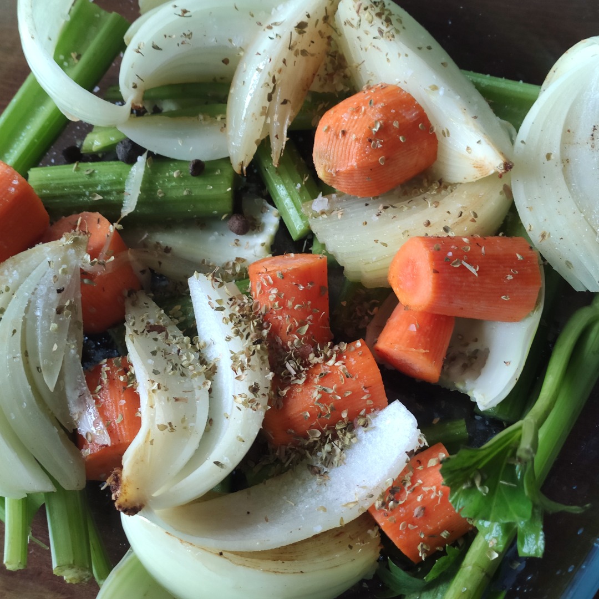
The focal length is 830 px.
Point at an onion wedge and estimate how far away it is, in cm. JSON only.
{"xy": [300, 492], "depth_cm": 24.0}
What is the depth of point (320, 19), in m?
0.249
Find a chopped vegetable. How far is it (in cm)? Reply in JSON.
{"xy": [152, 195], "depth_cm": 26.4}
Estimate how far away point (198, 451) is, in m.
0.239
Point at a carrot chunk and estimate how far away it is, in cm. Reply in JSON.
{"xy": [467, 276], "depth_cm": 23.1}
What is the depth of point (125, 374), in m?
0.249
